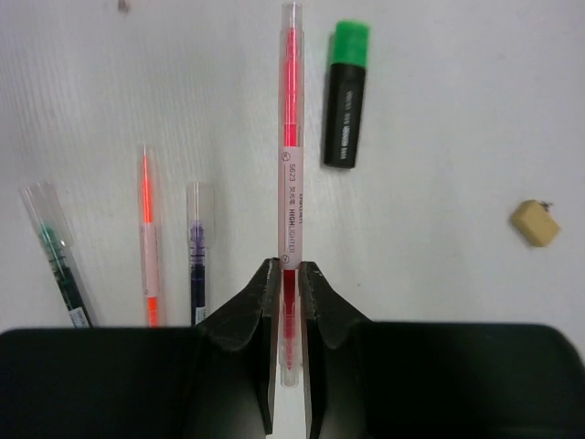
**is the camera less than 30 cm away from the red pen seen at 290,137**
Yes

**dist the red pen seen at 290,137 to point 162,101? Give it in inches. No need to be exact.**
Measured point to point, the red pen seen at 290,137 and point 162,101 are 6 in apart.

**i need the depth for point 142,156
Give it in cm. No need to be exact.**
Point 142,156 lies at roughly 24 cm from the camera.

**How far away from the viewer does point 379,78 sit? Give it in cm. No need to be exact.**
From the lens, point 379,78 is about 27 cm away.

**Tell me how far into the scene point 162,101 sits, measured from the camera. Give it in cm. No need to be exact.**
Along the camera's viewing axis, point 162,101 is 25 cm out.

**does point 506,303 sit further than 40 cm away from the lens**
No

